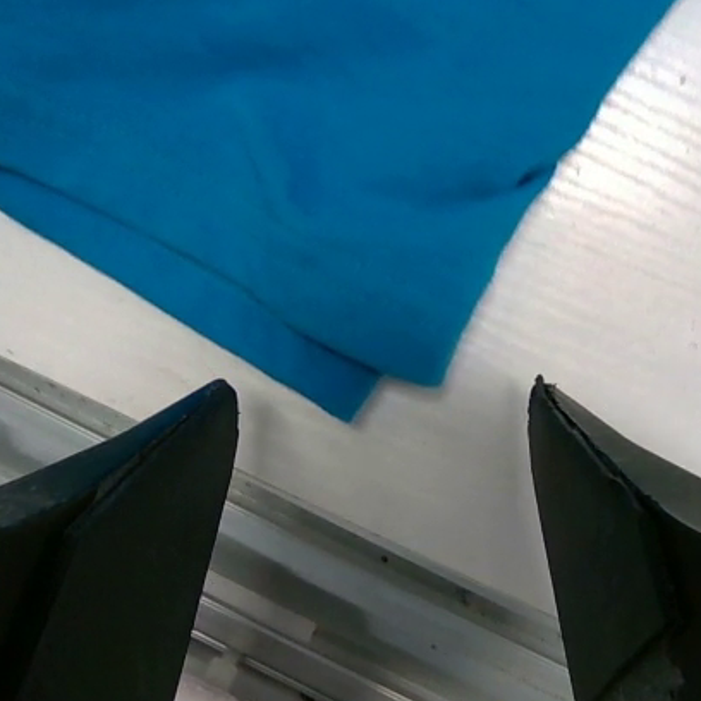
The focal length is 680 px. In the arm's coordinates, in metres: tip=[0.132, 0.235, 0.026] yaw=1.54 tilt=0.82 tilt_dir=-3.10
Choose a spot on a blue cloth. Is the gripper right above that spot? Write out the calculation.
Blue cloth: pixel (294, 115)
Going straight down, the gripper lands at: (392, 385)
Offset right in the image ~ -0.023 m
Offset up in the image ~ 0.065 m
Image right, in the arm's axes = (cos(yaw), sin(yaw)) = (cos(1.54), sin(1.54)) = (0.031, 1.000)
Image up, in the arm's axes = (-sin(yaw), cos(yaw)) = (-1.000, 0.031)
Move = offset right * image right + offset up * image up = -0.023 * (0.031, 1.000) + 0.065 * (-1.000, 0.031) = (-0.066, -0.021) m
New position = tip + move = (0.132, 0.235) + (-0.066, -0.021) = (0.066, 0.214) m
Length of the move = sqrt((-0.066)**2 + (-0.021)**2) = 0.069 m
Lined up (within 0.02 m)? 0.069 >= 0.02, so no
